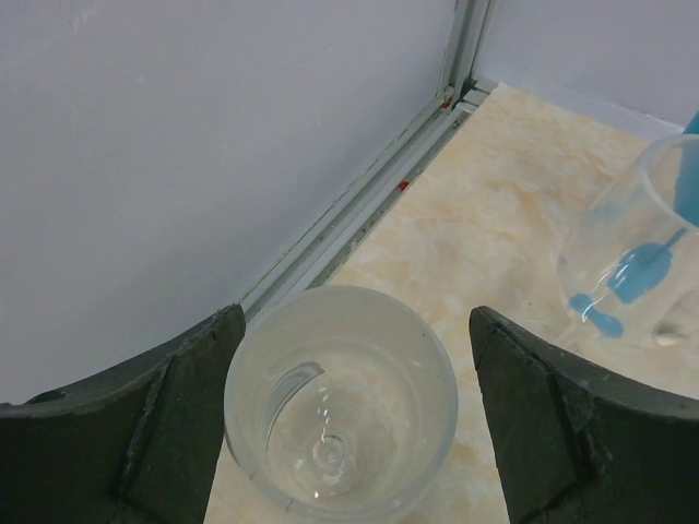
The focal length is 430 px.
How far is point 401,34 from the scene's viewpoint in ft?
1.242

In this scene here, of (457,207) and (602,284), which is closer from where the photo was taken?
(602,284)

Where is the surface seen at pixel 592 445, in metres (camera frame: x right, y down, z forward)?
(0.040, 0.031, 0.071)

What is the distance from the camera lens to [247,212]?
311mm

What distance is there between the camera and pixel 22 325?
0.662 ft

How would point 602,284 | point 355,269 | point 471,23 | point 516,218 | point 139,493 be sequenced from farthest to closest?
point 471,23, point 516,218, point 355,269, point 602,284, point 139,493

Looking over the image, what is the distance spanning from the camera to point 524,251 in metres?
0.351

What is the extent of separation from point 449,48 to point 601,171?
0.217 m

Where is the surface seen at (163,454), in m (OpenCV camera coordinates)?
(-0.040, 0.040, 0.089)

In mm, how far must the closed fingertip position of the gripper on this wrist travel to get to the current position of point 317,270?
205

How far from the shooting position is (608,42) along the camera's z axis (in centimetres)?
42.5

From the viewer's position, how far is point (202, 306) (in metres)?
0.320

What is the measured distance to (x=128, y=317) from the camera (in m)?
0.260

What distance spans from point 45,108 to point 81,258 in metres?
0.076

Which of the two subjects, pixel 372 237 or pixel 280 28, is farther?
pixel 372 237

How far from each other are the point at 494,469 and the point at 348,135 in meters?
0.289

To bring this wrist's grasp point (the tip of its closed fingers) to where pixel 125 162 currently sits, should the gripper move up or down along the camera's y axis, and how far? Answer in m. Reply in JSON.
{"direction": "up", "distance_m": 0.068}

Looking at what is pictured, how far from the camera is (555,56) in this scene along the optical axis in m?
0.460

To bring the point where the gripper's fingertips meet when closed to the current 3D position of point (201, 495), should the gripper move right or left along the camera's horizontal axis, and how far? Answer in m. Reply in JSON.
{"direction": "left", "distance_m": 0.041}

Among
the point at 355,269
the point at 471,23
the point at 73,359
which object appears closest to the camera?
the point at 73,359

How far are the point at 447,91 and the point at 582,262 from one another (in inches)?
15.24

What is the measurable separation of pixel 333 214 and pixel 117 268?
0.213m

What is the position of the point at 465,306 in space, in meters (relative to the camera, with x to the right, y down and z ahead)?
(0.083, 0.033, 0.322)

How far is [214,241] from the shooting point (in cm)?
29.6

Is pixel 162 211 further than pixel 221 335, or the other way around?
pixel 162 211

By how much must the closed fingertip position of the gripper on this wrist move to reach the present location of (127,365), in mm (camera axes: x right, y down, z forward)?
(-52, 4, -55)

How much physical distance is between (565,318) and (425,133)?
0.251m
